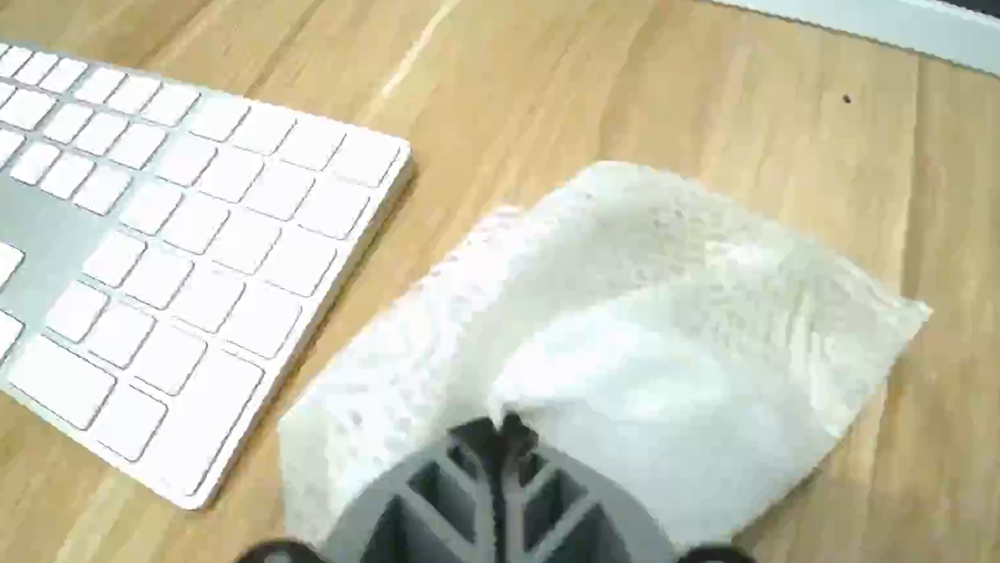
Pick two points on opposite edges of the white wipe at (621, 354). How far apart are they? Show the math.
Actual size: about 13.2 cm
Endpoints: (342, 350), (895, 358)
Size in the image = sqrt((895 - 342)^2 + (358 - 350)^2) = 553 px
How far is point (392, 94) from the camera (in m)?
0.212
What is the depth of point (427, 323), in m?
0.140
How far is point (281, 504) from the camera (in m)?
0.142
